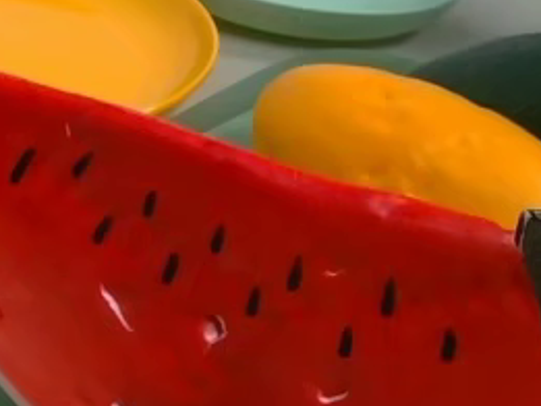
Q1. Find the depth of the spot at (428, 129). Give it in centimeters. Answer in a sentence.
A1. The range from the camera to the spot at (428, 129) is 23.5 centimeters.

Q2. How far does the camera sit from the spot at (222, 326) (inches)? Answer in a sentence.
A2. Seen from the camera, the spot at (222, 326) lies at a depth of 6.5 inches.

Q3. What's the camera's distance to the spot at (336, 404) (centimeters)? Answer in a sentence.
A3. In camera coordinates, the spot at (336, 404) has a depth of 16.5 centimeters.

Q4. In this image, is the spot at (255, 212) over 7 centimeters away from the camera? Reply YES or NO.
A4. YES.

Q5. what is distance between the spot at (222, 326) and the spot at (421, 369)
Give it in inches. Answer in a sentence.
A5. The direct distance between the spot at (222, 326) and the spot at (421, 369) works out to 1.5 inches.

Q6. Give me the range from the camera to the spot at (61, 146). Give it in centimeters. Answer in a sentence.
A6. Looking through the camera, the spot at (61, 146) is about 16.2 centimeters away.

